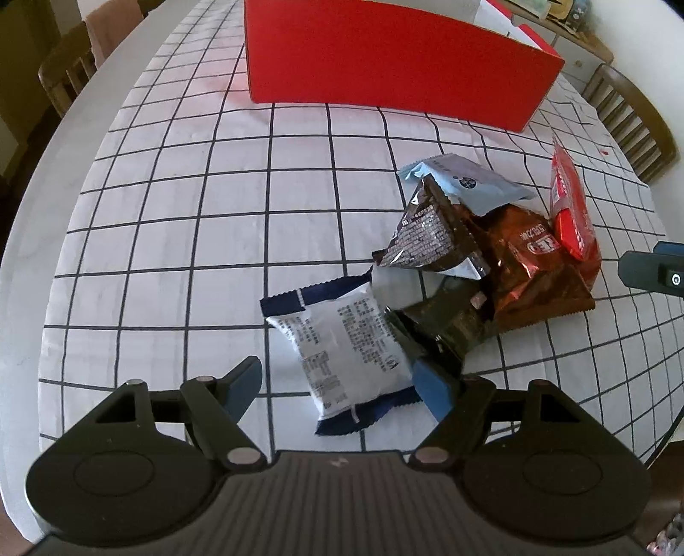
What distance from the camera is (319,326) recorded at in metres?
0.158

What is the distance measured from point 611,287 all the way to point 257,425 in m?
0.309

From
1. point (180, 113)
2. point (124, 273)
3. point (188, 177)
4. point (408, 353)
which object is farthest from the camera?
point (180, 113)

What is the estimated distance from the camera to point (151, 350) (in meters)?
0.160

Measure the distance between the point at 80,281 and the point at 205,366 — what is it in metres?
0.117

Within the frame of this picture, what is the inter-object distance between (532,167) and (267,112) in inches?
10.07

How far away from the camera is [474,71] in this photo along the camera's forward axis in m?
0.210

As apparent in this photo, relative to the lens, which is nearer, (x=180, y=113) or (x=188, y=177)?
(x=188, y=177)

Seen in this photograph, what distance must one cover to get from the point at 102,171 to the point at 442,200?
0.268m

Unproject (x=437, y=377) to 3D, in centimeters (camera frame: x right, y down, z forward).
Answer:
(3.5, 3.2, 10.6)

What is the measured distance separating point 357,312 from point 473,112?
0.783ft

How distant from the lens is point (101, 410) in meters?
0.066

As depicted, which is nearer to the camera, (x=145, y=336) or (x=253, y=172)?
(x=145, y=336)

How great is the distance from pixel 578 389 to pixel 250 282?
24.1cm

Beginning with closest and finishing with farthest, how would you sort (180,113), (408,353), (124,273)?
1. (408,353)
2. (124,273)
3. (180,113)

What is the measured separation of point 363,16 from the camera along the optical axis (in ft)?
0.555

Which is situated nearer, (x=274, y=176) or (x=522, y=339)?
(x=522, y=339)

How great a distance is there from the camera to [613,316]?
0.669ft

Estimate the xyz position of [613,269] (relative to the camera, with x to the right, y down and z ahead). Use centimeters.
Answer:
(26.6, -1.5, 22.4)

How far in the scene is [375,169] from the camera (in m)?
0.228

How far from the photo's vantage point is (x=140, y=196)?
199mm

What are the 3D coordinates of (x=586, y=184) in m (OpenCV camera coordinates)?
(0.279, -0.114, 0.267)

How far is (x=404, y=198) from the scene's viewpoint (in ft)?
0.721
